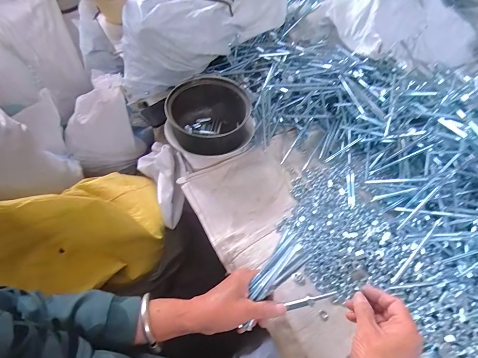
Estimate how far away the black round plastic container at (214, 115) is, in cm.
59.1
